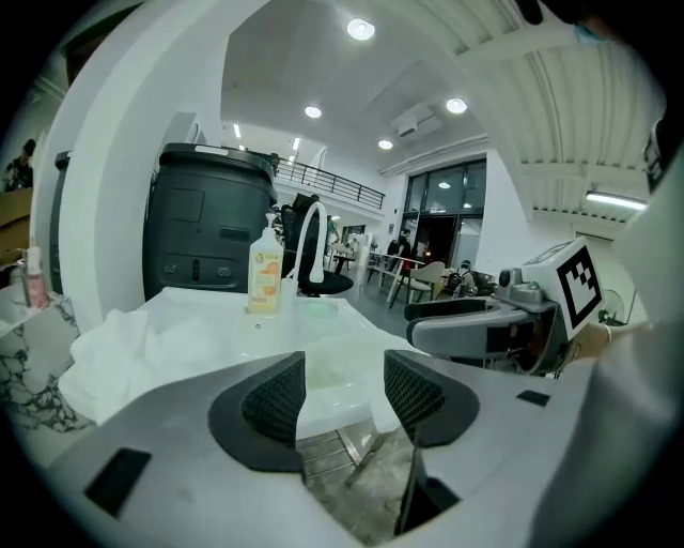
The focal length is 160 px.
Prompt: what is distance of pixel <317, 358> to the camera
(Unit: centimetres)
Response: 34.5 centimetres from the camera.

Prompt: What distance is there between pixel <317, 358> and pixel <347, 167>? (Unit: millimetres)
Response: Somewhere around 7091 millimetres.

